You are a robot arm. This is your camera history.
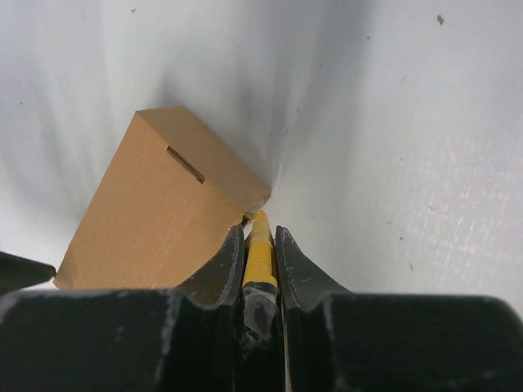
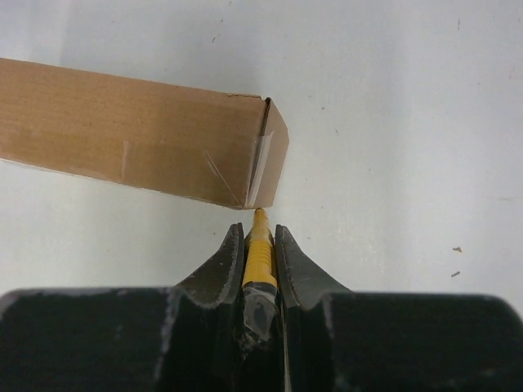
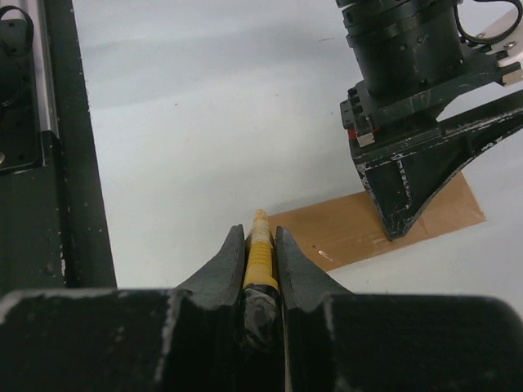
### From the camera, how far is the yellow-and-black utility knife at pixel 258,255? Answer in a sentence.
The camera is separated from the yellow-and-black utility knife at pixel 258,255 by 4.3 inches.

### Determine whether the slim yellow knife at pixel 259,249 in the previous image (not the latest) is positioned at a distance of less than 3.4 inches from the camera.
No.

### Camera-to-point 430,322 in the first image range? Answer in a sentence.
The depth of point 430,322 in the first image is 1.3 inches.

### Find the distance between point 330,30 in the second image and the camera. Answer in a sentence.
From where the picture was taken, point 330,30 in the second image is about 9.4 inches away.

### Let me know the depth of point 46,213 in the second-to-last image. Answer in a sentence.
The depth of point 46,213 in the second-to-last image is 10.0 inches.

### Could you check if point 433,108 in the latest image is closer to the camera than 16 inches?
Yes.

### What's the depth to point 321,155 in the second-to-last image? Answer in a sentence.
From the lens, point 321,155 in the second-to-last image is about 9.1 inches away.

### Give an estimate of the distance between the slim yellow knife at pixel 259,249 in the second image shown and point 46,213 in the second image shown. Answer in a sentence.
Measured point to point, the slim yellow knife at pixel 259,249 in the second image shown and point 46,213 in the second image shown are 8.8 inches apart.

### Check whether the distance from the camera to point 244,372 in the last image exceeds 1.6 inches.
Yes.

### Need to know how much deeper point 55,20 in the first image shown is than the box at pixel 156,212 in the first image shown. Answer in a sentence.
Measured from the camera, point 55,20 in the first image shown sits behind the box at pixel 156,212 in the first image shown by 2.3 inches.

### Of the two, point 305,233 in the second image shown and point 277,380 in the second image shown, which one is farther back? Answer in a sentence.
Given point 305,233 in the second image shown and point 277,380 in the second image shown, the farther one from the lens is point 305,233 in the second image shown.

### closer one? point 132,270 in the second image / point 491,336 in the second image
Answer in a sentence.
Depth-wise, of point 132,270 in the second image and point 491,336 in the second image, the nearer is point 491,336 in the second image.

